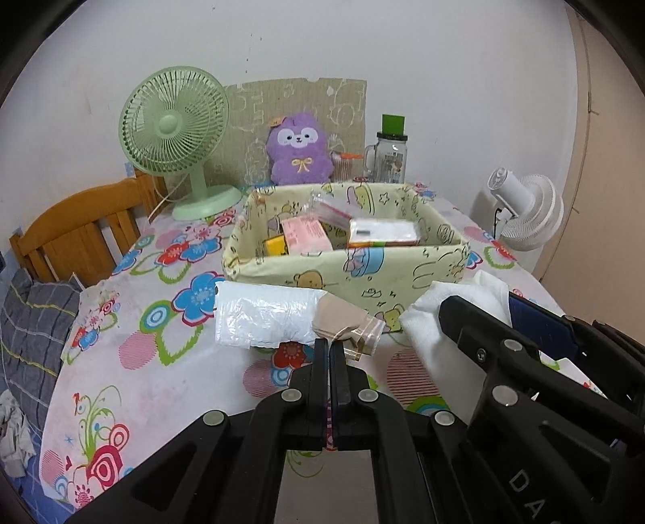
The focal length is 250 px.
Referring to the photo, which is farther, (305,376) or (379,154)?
(379,154)

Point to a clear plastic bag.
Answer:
(264,319)

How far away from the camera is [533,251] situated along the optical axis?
0.951 m

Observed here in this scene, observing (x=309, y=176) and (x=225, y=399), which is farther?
(x=309, y=176)

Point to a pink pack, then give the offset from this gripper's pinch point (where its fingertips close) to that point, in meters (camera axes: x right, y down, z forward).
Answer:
(304, 236), offset (-0.019, -0.079, 0.105)

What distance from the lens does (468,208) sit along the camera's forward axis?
2.518 feet

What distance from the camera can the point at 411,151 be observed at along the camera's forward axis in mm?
619

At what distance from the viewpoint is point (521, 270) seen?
1.028ft

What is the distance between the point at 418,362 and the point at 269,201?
0.770ft

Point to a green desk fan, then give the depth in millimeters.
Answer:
(177, 133), 312 millimeters

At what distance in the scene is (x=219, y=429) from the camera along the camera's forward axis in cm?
5.9

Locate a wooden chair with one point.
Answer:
(77, 238)

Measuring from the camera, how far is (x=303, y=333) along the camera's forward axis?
4.99 inches

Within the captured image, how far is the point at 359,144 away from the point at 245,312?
62.3 centimetres

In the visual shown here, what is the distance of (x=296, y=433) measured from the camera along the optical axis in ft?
0.213

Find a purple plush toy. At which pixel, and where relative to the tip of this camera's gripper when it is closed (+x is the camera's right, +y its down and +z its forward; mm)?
(300, 149), offset (-51, -320, 348)

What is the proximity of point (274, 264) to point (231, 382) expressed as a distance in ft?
0.381

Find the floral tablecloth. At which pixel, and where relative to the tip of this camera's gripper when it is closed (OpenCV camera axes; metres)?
(133, 363), offset (-0.203, 0.052, 0.065)

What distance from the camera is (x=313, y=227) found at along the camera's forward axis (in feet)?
0.815

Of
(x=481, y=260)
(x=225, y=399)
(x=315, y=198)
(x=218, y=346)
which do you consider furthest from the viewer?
(x=481, y=260)

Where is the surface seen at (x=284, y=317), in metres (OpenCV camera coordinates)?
(-0.021, 0.018, 0.126)

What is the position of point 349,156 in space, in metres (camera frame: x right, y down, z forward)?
(0.057, -0.289, 0.519)

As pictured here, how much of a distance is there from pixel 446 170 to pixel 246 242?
72.5 cm
